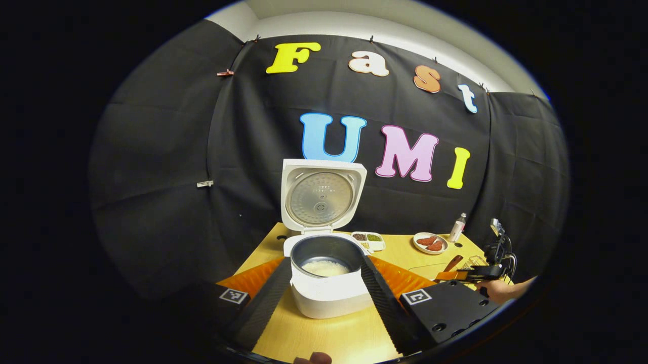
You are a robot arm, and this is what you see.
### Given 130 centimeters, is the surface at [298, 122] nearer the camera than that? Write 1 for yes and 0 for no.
1

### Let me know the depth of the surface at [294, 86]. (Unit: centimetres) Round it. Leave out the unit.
67

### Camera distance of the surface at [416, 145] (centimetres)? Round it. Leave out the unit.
73

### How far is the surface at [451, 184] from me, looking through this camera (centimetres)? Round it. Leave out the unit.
75

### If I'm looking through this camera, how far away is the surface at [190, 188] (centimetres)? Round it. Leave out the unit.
59

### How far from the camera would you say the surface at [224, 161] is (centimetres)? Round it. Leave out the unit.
74

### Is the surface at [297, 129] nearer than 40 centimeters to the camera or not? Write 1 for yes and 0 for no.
0

